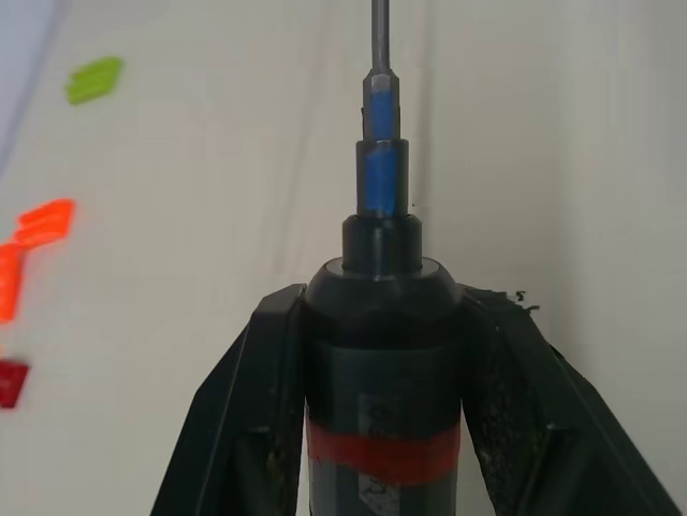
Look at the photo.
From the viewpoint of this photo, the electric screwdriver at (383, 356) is 7.6 centimetres away.
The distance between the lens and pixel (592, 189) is 15.3 centimetres.
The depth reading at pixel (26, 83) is 45.3 centimetres.
